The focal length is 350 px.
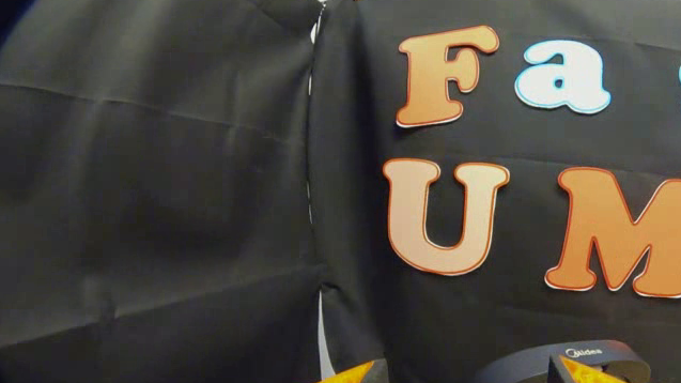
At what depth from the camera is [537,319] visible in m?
0.631

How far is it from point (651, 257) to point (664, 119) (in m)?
0.379

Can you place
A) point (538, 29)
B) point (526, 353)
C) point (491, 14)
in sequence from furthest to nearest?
1. point (491, 14)
2. point (538, 29)
3. point (526, 353)

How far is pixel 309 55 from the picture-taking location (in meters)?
1.068

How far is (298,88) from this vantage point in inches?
40.21

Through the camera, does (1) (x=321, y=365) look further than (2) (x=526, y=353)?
Yes

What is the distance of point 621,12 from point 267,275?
1.228 m

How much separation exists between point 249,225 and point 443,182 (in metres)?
0.486

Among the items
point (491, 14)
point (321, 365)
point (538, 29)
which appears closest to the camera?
point (538, 29)

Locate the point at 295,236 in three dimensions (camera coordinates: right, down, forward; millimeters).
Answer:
(-130, 139, 950)

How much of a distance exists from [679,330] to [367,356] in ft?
2.923

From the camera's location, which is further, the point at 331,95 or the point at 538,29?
the point at 331,95

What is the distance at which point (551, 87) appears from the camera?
0.673 meters

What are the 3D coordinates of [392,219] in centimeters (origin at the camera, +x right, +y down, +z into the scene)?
(13.7, 8.4, 88.6)

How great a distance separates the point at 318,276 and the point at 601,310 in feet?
2.511

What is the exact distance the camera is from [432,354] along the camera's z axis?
0.807 m

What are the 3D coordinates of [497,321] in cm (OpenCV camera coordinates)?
(35.5, 35.4, 69.1)

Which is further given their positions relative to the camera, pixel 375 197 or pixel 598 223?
pixel 375 197

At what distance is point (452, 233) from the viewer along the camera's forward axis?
30.56 inches

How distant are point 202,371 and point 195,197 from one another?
1.316ft

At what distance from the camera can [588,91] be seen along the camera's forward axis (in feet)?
2.028

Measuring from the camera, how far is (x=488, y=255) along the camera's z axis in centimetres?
71.8

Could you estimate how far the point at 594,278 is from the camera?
0.560 metres
